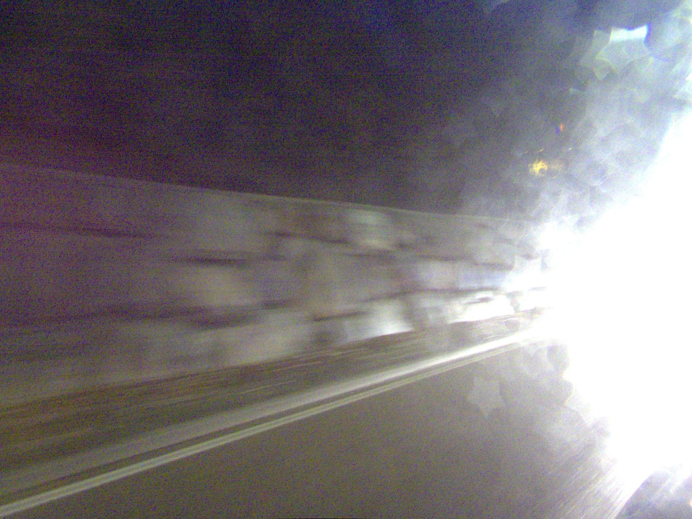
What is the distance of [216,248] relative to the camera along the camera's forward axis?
506 cm

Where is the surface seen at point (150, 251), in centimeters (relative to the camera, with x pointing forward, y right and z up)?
(451, -210, 8)

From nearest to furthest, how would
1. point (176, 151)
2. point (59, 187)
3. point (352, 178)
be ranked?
1. point (59, 187)
2. point (176, 151)
3. point (352, 178)

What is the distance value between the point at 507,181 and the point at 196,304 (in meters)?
17.2

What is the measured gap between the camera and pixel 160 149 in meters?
8.42

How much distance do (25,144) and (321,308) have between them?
547 cm

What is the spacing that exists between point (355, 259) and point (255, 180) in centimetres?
417

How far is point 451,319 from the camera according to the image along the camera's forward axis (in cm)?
827

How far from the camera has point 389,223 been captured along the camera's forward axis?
756 cm

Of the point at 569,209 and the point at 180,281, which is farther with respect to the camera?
the point at 569,209

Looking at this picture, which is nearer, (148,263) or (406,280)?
(148,263)

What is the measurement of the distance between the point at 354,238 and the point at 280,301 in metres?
1.80

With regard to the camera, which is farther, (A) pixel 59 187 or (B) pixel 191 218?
(B) pixel 191 218

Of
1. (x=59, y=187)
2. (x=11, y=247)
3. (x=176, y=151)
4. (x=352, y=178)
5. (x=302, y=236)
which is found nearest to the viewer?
(x=11, y=247)

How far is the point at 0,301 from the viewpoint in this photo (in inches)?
144

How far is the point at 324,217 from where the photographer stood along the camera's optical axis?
248 inches

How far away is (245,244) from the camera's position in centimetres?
536

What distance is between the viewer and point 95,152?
7.46 m

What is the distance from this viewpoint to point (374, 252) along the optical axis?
24.0ft

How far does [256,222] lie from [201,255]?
34.6 inches

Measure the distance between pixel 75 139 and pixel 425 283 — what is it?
675 centimetres

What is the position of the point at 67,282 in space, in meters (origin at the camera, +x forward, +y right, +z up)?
(3.89, -2.60, -0.21)

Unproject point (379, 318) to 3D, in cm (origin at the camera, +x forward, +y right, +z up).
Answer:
(692, 54, -91)
